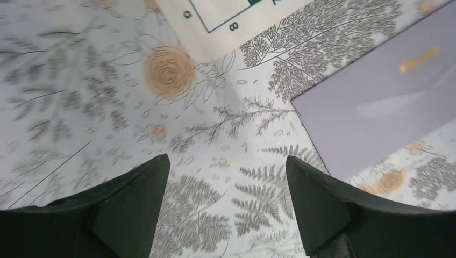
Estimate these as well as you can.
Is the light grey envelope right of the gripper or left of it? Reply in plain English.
Right, judging by the image.

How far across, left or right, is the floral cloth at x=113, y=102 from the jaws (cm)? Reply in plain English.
9.4 centimeters to the left, more or less.

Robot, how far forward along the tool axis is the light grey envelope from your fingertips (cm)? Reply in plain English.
Roughly 7.6 centimeters.

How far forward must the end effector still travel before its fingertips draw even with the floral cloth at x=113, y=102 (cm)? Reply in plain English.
About 5.9 centimeters, forward only.

